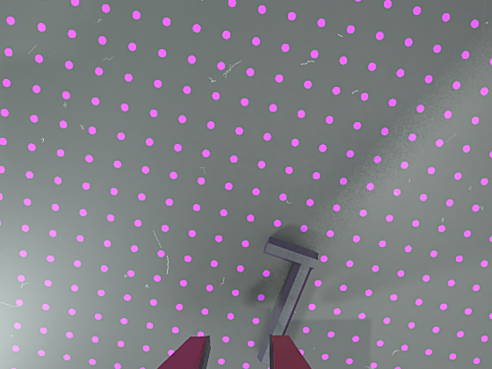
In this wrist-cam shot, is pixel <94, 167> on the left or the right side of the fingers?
left
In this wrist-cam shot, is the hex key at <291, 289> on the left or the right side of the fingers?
right
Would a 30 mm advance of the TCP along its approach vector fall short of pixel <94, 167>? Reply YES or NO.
NO
